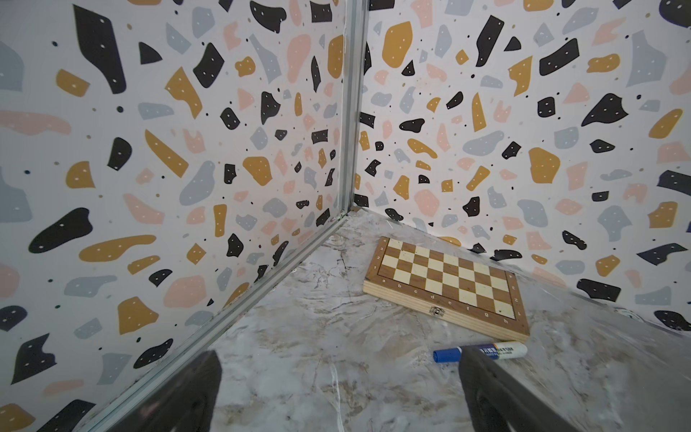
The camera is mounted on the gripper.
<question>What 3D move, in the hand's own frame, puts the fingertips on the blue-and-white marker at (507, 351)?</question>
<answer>Right: 22.2cm, down: 19.8cm, forward: 15.4cm</answer>
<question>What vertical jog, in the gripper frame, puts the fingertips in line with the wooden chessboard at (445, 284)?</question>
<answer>Down: 16.8cm</answer>
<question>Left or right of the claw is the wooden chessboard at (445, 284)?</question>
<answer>Right</answer>
